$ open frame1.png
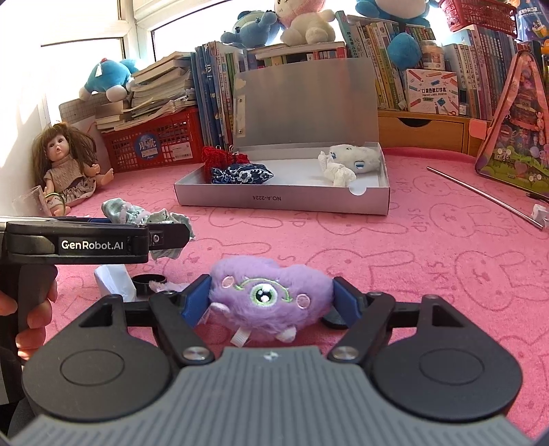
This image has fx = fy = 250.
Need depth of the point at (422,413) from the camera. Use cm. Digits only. 3
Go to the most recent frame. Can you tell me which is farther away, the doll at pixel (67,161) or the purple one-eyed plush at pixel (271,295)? doll
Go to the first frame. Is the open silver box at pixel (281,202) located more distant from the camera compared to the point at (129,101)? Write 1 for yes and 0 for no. 0
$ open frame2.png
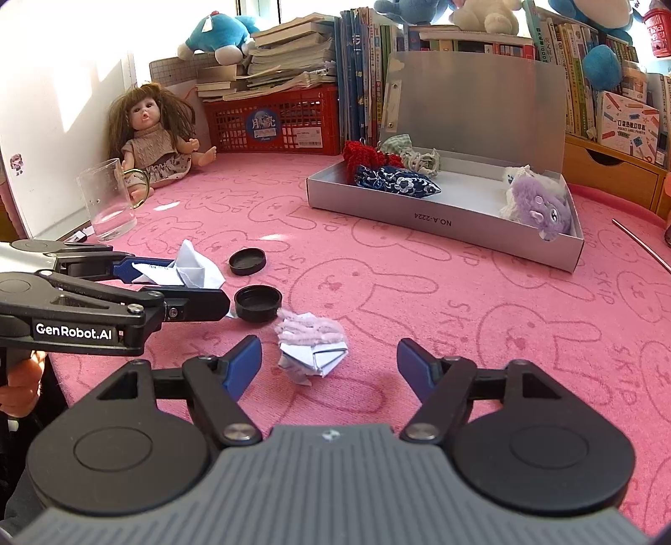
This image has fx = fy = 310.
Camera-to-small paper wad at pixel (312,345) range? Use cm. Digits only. 14
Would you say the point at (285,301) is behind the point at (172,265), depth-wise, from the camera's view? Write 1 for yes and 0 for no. 1
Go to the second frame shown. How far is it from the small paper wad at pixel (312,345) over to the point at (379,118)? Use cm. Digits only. 51
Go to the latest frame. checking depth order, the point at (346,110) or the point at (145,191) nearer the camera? point at (145,191)
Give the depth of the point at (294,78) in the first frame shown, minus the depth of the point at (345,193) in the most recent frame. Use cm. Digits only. 16
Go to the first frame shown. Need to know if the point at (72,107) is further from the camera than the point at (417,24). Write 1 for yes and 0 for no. 1
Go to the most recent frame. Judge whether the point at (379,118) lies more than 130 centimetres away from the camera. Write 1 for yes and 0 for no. 0
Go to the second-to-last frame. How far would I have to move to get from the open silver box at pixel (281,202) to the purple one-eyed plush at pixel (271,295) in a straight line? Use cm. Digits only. 20
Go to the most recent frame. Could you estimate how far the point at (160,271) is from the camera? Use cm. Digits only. 17
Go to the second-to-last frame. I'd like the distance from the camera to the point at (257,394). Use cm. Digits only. 4
